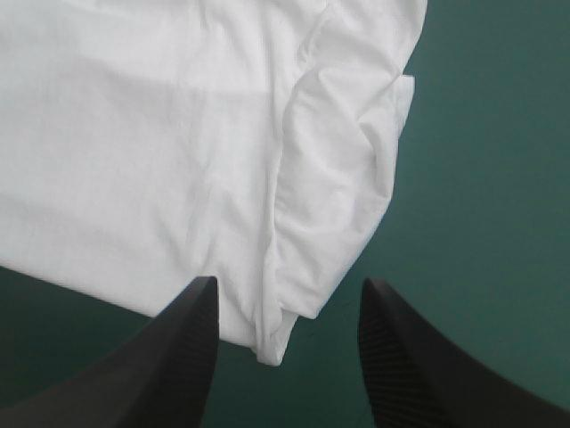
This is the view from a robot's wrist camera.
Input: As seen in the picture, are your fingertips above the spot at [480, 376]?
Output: Yes.
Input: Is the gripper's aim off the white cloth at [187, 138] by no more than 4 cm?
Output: No.
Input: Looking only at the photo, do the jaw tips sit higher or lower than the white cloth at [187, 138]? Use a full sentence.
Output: The jaw tips are lower in the photo.
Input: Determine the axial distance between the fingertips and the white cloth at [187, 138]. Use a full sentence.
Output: Along the tool axis, the white cloth at [187, 138] sits beyond the tool tip by 21.8 cm.
